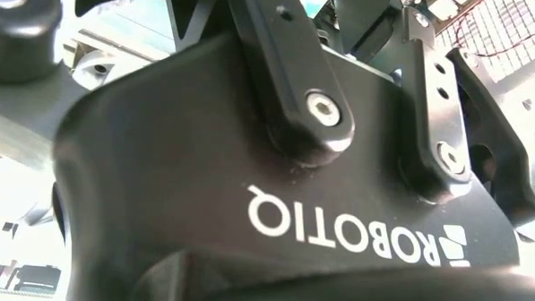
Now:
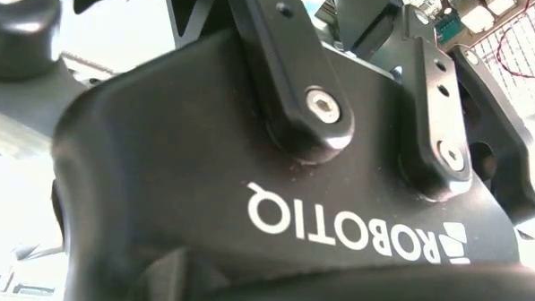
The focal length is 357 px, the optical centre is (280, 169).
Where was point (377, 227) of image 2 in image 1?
moved
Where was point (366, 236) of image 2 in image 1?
moved
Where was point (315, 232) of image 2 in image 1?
moved
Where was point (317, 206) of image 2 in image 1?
moved
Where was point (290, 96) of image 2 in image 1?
moved
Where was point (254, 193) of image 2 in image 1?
moved
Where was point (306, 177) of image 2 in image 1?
moved
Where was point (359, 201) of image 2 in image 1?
moved
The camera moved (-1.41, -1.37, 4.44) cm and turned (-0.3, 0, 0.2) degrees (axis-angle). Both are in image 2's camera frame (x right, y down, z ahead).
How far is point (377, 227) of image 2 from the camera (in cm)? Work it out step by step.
Same point in image 1: it moved, so can't triangulate
Depth ≈ 8.7 cm
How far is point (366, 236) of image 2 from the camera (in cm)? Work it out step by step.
Same point in image 1: it moved, so can't triangulate
Depth ≈ 8.4 cm
